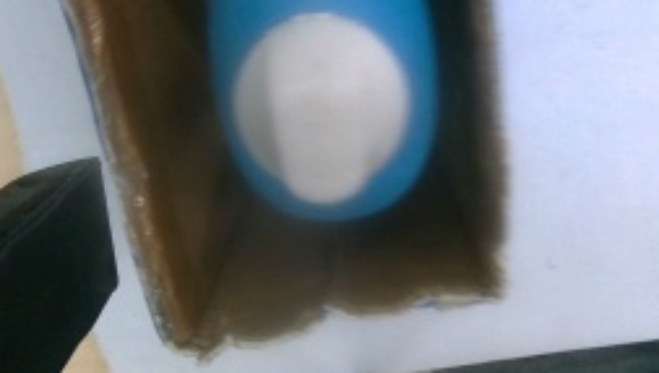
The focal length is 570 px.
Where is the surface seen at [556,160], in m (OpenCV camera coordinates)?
(0.123, -0.014, 0.306)

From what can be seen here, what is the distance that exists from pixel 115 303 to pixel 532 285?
0.248m

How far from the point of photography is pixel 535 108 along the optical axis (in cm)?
29.7

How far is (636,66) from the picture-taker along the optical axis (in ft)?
0.945

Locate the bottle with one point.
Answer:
(324, 95)

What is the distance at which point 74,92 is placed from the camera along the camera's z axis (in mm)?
309

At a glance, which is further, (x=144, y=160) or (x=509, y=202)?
(x=509, y=202)

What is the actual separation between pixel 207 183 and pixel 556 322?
0.784 ft

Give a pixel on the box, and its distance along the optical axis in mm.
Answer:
(157, 105), 169 mm

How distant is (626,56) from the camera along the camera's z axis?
287 millimetres

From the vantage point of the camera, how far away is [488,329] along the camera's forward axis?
34.2 centimetres

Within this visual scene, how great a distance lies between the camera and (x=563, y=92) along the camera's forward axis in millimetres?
294

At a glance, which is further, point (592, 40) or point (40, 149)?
point (40, 149)

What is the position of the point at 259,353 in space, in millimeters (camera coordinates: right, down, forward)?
(-43, 102, 353)

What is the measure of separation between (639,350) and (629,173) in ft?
0.844

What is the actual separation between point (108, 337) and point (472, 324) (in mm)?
223

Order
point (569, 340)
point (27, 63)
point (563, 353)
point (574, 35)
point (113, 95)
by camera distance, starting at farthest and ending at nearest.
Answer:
point (563, 353) > point (569, 340) > point (27, 63) > point (574, 35) > point (113, 95)

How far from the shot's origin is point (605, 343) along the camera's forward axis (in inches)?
13.49

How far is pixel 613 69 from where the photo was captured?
11.38 inches
